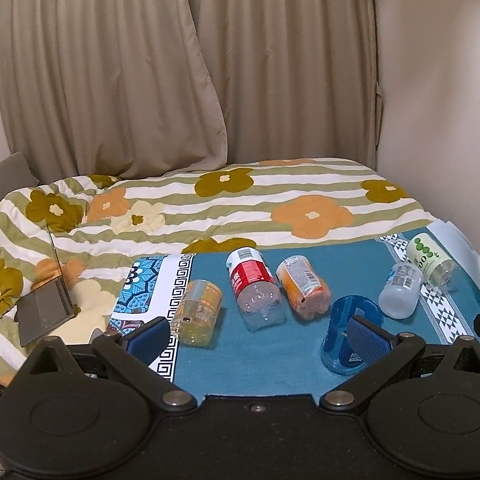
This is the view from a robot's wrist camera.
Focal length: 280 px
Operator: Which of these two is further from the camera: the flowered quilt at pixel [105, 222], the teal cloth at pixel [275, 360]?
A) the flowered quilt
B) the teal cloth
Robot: A
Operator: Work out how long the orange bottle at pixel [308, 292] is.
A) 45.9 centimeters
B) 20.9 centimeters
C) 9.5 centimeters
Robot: C
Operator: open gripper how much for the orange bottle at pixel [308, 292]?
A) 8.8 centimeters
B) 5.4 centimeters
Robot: B
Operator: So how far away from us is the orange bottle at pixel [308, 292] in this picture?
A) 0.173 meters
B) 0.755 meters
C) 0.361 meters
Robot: C
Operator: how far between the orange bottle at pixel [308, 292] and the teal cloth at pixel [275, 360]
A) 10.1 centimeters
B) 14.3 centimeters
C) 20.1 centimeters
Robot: A
